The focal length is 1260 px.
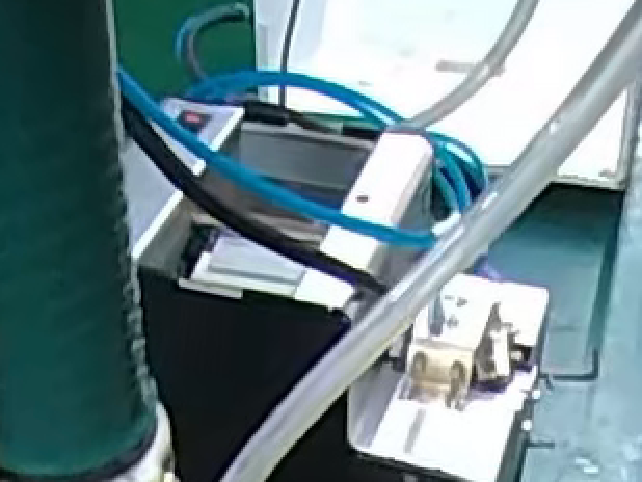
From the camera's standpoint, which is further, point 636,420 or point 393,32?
point 393,32

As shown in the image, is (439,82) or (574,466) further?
(439,82)

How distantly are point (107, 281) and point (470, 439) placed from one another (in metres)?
0.325

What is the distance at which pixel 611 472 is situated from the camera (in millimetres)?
576

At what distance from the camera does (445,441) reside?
52.1cm

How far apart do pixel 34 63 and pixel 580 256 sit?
21.11 inches

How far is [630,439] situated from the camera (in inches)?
23.59

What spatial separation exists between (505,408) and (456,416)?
2.0 centimetres

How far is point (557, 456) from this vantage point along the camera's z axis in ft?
1.895

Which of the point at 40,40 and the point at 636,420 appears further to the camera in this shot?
the point at 636,420

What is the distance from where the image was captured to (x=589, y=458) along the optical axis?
0.583m

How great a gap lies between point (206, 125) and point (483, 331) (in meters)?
0.148

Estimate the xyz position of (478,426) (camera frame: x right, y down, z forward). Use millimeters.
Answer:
(64, 76, 519)

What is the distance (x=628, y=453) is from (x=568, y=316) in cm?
10.7

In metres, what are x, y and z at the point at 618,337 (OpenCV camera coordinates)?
(0.155, 0.051, 0.678)

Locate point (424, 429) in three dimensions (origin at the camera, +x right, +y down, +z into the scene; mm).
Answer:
(42, 77, 519)

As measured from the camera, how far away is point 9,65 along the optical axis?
19.7 centimetres

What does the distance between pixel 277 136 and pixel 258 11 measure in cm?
19.4

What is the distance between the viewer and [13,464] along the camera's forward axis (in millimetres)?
224

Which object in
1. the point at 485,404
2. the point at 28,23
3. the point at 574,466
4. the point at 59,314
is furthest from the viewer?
the point at 574,466

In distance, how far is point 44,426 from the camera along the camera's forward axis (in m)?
0.225

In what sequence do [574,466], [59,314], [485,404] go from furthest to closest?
1. [574,466]
2. [485,404]
3. [59,314]

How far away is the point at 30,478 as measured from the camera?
0.226 m
